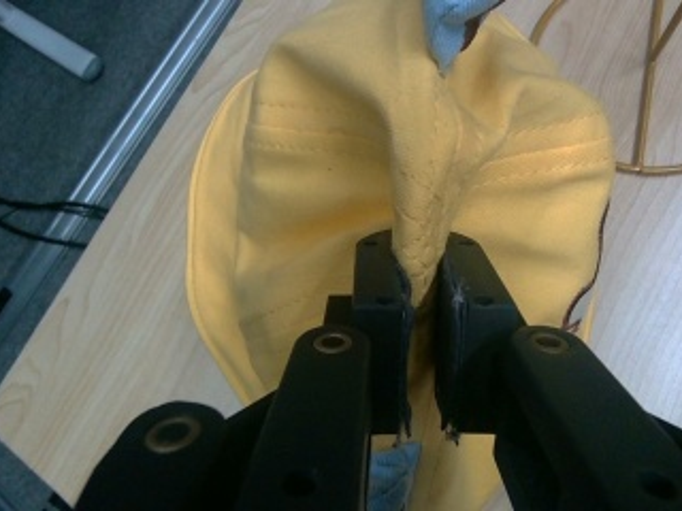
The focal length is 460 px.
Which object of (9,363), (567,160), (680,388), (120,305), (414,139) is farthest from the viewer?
(9,363)

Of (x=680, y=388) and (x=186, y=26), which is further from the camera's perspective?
(x=186, y=26)

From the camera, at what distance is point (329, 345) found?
7.6cm

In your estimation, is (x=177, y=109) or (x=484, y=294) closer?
(x=484, y=294)

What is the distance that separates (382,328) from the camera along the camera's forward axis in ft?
0.262

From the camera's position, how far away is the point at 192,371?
0.348m

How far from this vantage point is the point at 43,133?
1.260 metres

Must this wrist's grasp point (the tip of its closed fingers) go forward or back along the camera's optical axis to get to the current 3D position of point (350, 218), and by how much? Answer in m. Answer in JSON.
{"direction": "forward", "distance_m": 0.020}

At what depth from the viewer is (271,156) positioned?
131 mm

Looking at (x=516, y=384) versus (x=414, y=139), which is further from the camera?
(x=414, y=139)

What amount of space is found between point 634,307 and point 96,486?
1.003 ft

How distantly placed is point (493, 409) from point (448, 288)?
0.023m

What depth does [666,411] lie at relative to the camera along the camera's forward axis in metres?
0.260

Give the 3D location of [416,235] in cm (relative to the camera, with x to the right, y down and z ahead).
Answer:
(1.5, -0.4, 9.2)

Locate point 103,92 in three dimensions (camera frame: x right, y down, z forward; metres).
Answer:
(-0.612, -0.421, 1.231)

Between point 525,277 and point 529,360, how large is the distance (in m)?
0.068

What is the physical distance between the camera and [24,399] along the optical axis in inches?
15.11

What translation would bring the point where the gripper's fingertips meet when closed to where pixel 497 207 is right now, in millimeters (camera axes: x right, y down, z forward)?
(27, -21, 15)

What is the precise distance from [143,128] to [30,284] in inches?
18.62

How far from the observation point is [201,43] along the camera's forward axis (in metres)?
1.177

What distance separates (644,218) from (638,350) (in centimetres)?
8.4

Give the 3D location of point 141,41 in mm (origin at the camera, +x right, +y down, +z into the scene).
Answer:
(-514, -555, 1228)

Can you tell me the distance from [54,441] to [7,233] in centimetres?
108.6

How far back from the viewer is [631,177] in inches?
11.35

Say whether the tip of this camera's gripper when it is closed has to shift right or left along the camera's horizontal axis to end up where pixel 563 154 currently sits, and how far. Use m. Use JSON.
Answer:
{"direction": "right", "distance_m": 0.046}

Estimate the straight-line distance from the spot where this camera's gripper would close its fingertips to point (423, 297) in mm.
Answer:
19

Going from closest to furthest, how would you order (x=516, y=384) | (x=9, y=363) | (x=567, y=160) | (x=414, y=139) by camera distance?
(x=516, y=384), (x=414, y=139), (x=567, y=160), (x=9, y=363)
